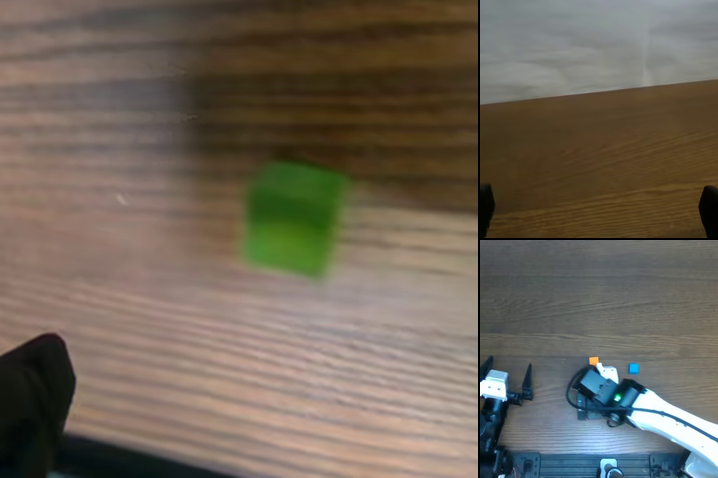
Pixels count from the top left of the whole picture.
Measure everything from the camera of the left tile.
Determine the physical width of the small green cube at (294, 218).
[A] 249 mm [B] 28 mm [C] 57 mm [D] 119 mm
B
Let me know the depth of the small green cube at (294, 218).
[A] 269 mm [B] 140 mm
B
